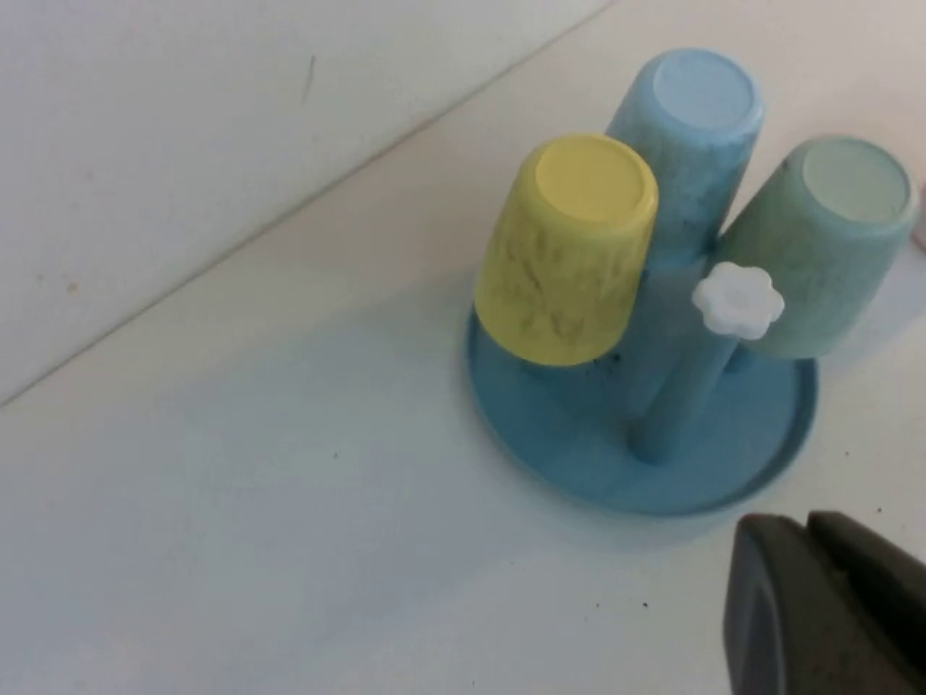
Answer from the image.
I'm curious how wide the yellow cup seen at [557, 281] is. Answer in cm. Roughly is fine. Answer: Maybe 6 cm.
How long is the yellow cup seen at [557, 281], measured along its longest visible side? Answer in cm. Roughly is fine. Answer: close to 10 cm
Next, the distance between the yellow cup seen at [557, 281] and the green cup seen at [828, 223]. Answer in cm. Roughly is fine. Answer: Roughly 11 cm in a straight line.
